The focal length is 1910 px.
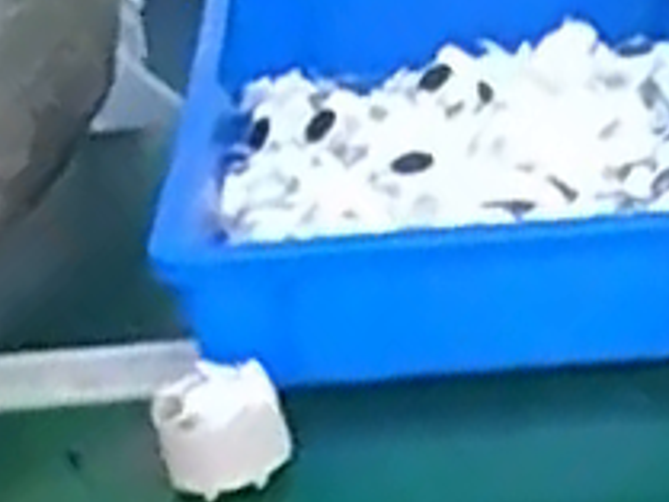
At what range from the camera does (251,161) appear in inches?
40.45

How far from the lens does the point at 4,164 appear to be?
0.926 metres

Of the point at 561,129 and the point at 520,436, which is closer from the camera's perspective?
the point at 520,436

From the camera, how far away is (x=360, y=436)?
2.745ft

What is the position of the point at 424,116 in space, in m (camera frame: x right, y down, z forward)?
(0.047, -0.071, 1.012)

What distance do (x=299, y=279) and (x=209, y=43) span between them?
0.293 meters

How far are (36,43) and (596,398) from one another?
38.3 centimetres

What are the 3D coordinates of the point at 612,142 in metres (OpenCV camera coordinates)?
(0.142, -0.056, 0.971)

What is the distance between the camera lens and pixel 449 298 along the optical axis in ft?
2.788

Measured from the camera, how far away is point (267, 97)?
1.089 metres

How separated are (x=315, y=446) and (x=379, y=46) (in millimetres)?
432

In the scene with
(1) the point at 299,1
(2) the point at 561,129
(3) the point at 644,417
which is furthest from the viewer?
(1) the point at 299,1

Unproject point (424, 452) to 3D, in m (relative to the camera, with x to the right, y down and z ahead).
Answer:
(0.039, 0.087, 0.829)

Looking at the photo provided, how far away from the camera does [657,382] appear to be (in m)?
0.849

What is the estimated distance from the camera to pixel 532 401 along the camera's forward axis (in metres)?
0.847

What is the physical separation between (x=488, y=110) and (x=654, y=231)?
0.656 ft

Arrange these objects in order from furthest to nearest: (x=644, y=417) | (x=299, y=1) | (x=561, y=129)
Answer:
(x=299, y=1) > (x=561, y=129) > (x=644, y=417)

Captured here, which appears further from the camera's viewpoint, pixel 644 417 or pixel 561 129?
pixel 561 129

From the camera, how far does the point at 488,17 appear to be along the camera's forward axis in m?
1.207

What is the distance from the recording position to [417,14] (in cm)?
120.5

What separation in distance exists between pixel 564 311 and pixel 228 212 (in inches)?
7.76

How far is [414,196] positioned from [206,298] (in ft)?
0.432
